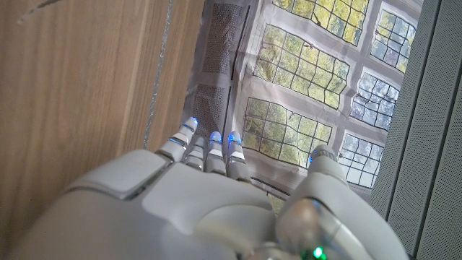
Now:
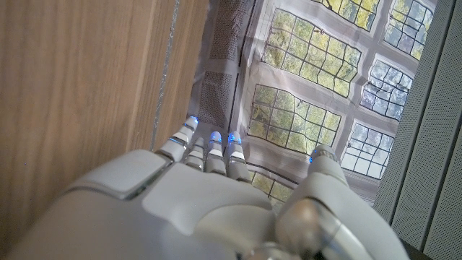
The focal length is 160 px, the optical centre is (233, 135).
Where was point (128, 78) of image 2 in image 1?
[115, 104]
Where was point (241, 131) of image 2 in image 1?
hidden
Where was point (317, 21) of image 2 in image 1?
[306, 36]
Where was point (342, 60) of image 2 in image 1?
[331, 73]
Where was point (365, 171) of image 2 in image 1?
[357, 180]
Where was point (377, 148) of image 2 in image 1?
[367, 158]
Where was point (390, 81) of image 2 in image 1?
[378, 92]
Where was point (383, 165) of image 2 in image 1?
[374, 174]
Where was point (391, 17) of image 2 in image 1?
[377, 33]
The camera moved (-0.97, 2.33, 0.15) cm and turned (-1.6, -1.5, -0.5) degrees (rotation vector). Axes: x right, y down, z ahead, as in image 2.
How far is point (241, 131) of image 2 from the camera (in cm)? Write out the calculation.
Same point in image 1: hidden, so can't triangulate
Depth ≈ 56.7 cm
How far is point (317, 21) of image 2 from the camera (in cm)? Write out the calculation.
Same point in image 1: (306, 36)
Lens distortion: small, but non-square pixels can throw off triangulation
Depth ≈ 52.2 cm
